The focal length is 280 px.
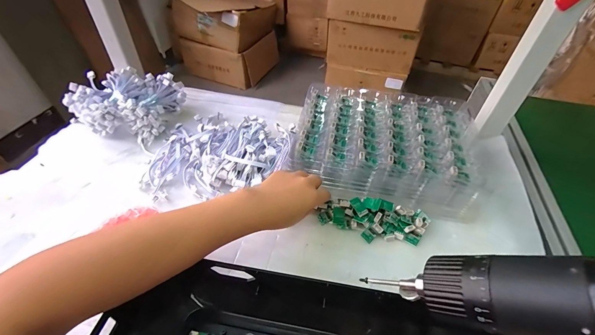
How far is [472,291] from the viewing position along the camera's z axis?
0.13m

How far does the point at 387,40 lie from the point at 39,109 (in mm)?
2119

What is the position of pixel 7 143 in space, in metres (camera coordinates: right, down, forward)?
(-1.581, -0.130, 1.550)

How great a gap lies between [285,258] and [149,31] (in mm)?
2496

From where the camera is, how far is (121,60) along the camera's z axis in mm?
617

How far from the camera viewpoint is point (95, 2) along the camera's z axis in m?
0.53

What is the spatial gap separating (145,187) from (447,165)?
1.500 ft

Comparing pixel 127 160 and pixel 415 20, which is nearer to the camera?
pixel 127 160

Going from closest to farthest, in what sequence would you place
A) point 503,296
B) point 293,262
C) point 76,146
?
point 503,296 → point 293,262 → point 76,146

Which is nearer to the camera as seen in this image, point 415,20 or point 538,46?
point 538,46

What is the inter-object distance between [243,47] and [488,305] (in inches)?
90.66

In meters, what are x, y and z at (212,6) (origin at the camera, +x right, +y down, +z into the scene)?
(-0.704, -1.330, 2.351)

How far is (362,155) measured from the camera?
418mm

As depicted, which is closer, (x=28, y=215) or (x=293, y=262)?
(x=293, y=262)

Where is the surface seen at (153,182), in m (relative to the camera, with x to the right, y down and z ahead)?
(-0.226, 0.023, 0.447)

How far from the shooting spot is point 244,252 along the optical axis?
0.37m

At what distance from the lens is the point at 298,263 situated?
36.6 cm

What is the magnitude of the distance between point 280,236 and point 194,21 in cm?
215.5

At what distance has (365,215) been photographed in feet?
1.31

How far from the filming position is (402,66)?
1863mm

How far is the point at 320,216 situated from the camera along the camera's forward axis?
0.41m

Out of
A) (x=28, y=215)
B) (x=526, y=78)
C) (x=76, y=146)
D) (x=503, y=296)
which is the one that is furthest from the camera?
(x=76, y=146)

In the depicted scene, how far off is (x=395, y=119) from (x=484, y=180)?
16.1 cm
